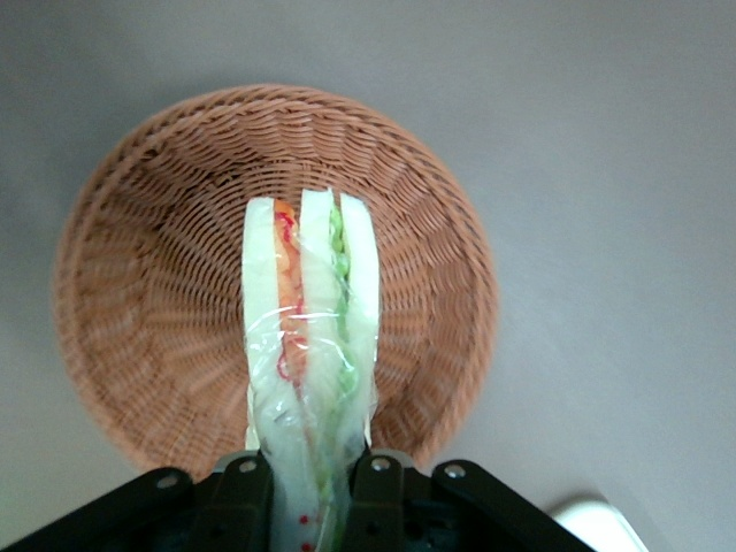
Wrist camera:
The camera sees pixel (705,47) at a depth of 32cm.
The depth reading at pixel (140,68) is 32cm.
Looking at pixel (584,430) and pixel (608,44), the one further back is pixel (584,430).
